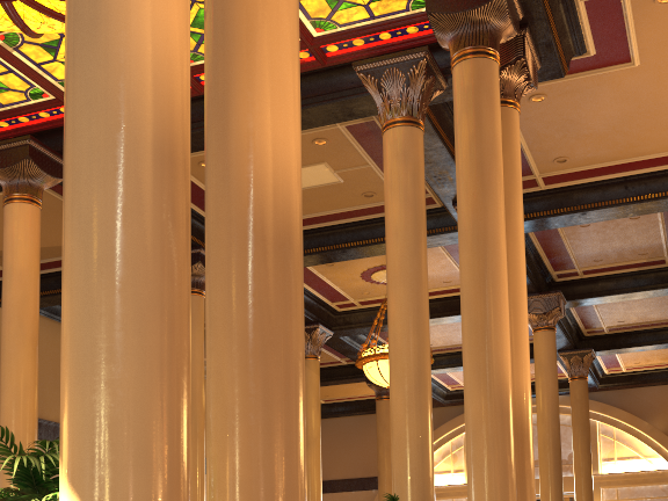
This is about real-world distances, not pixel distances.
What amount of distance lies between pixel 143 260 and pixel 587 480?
56.5 ft

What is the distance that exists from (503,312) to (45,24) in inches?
161

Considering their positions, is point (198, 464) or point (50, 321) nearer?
point (198, 464)

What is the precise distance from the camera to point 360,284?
1603 cm

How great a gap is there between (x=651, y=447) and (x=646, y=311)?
19.5 ft

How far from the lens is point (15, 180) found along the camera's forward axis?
10.3 metres

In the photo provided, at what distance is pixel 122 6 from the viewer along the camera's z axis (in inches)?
116

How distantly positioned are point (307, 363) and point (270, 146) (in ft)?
43.8

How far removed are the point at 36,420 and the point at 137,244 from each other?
7.53 meters

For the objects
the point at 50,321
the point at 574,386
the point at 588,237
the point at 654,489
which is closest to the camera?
the point at 588,237

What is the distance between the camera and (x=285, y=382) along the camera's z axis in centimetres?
343

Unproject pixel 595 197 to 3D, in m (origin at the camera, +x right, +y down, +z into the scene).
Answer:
(3.12, -0.61, 12.49)

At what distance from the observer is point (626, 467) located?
22.8 metres

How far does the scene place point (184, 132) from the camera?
9.75 ft

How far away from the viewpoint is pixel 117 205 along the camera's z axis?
2.76 m

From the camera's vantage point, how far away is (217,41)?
3.84 meters

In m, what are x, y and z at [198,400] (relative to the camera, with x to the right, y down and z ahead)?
(-1.72, 1.90, 12.86)

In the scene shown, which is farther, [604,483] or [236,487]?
[604,483]

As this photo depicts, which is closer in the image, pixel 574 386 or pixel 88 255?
pixel 88 255

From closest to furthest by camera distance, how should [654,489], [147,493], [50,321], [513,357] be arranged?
[147,493] < [513,357] < [50,321] < [654,489]

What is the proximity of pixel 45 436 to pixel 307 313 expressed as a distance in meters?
4.60

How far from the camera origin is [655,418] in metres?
23.0

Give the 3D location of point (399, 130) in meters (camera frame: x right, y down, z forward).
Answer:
(0.53, -0.98, 8.95)
